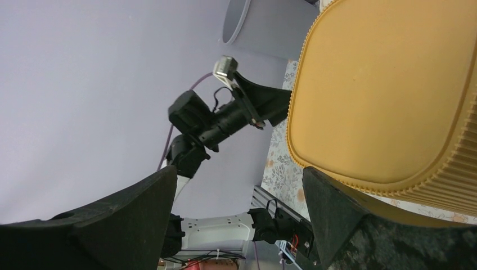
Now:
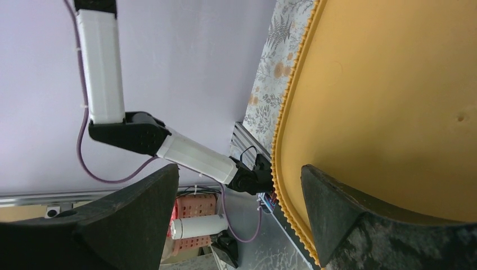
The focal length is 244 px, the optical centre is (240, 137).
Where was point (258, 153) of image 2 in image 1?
[277, 207]
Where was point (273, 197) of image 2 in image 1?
[293, 245]
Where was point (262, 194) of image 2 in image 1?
[284, 246]
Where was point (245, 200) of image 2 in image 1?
[267, 258]
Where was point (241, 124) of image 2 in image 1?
[259, 186]
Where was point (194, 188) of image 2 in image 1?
[217, 252]
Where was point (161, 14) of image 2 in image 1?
hidden
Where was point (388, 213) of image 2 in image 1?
on the gripper
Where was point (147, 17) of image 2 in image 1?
hidden
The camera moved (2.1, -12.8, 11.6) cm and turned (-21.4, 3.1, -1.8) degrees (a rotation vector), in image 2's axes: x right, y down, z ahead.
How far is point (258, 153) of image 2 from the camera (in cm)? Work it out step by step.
Match in image 1: (277, 207)
Lens distortion: small
With the camera's turn undone = (277, 207) rotated by (21.4, -3.1, 1.8) degrees = (262, 115)
Disparity in y = 115 - 153 = -38 px
Pixels from centre = 115 - 137 = -22 px
Depth = (focal length * move down - pixels from centre * move ahead) / disparity = (244 * (-12.8) - (-22) * 11.6) / (-38) = (-3123.2 - (-255.2)) / (-38) = -2868 / (-38) = 75.5 cm
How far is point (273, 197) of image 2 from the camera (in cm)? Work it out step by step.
Match in image 1: (293, 245)
Lens distortion: small
With the camera's turn undone = (293, 245) rotated by (21.4, -3.1, 1.8) degrees = (274, 148)
Disparity in y = 148 - 197 = -49 px
Pixels from centre = 148 - 137 = 11 px
Depth = (focal length * move down - pixels from centre * move ahead) / disparity = (244 * (-12.8) - 11 * 11.6) / (-49) = (-3123.2 - 127.6) / (-49) = -3250.8 / (-49) = 66.3 cm
